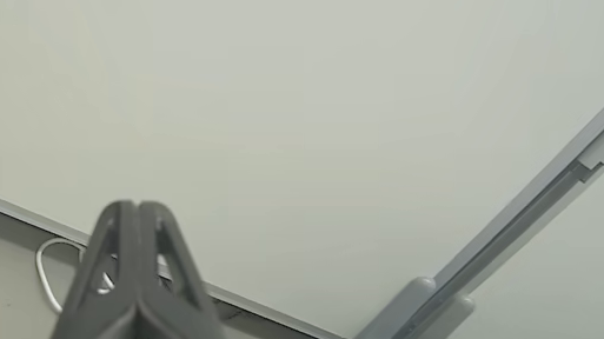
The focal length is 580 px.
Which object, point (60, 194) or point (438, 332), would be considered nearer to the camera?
point (60, 194)

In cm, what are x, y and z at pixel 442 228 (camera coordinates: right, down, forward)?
(19.5, 8.6, 90.2)

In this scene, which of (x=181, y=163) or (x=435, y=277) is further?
(x=435, y=277)

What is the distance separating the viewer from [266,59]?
0.713 meters

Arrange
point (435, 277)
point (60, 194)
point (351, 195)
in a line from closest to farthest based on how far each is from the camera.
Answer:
point (60, 194) < point (351, 195) < point (435, 277)

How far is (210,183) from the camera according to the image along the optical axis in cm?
78.5

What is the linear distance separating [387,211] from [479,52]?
24.2 centimetres

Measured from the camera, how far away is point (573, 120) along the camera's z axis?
2.776 feet

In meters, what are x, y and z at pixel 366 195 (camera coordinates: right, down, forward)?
(0.086, 0.037, 0.845)

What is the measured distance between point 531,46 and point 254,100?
0.334m

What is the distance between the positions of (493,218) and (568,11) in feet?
0.973

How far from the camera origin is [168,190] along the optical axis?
0.775 metres

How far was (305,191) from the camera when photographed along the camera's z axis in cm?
82.1

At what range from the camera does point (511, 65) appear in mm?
785

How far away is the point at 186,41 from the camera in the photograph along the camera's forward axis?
0.678 meters

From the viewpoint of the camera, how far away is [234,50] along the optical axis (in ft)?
2.290

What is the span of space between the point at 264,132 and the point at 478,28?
10.87 inches

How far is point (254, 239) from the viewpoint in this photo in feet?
2.785

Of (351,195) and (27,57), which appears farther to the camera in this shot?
(351,195)

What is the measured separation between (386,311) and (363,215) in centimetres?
19.8

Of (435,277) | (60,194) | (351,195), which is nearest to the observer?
(60,194)

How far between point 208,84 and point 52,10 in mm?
208

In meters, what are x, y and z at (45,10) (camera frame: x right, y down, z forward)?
(-0.291, -0.187, 0.621)
